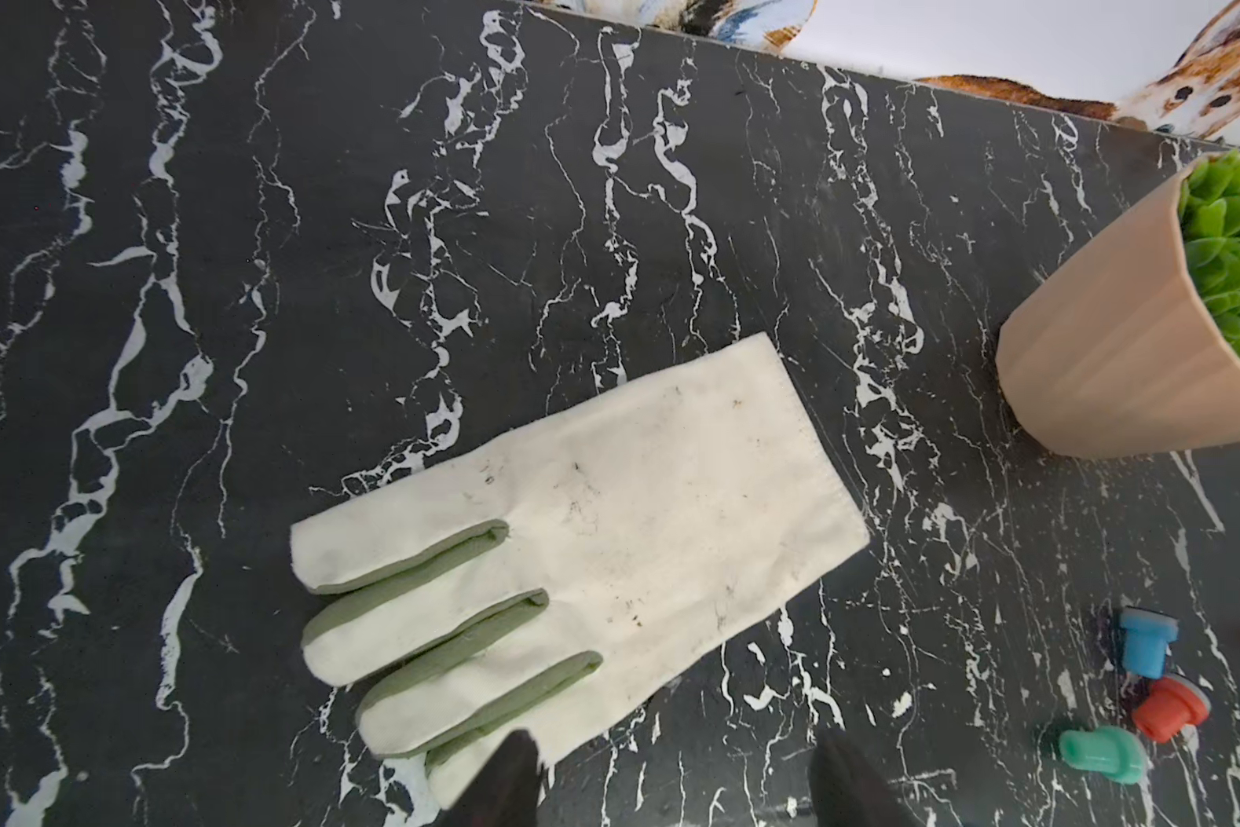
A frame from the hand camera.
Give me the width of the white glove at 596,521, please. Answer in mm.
approximately 135 millimeters

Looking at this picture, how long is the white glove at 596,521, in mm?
approximately 255 millimeters

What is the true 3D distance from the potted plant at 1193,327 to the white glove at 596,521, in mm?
approximately 283 millimeters

